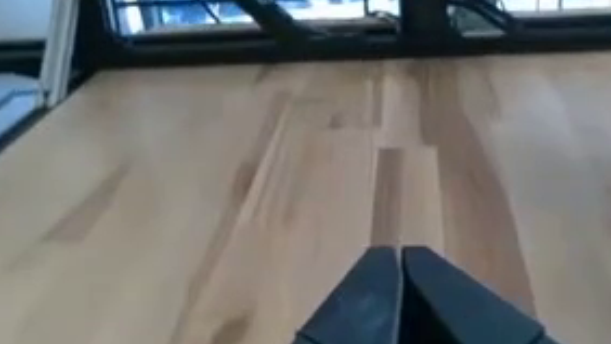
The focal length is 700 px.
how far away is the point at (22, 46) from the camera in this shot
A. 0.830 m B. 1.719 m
A.
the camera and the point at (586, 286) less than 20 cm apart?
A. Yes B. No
B.
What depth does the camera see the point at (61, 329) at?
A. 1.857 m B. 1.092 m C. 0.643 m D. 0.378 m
D.
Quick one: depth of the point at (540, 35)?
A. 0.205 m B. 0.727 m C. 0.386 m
B.
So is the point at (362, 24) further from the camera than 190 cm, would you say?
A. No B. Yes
A.
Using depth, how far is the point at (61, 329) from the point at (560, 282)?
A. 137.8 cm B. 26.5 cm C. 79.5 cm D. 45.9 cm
B.
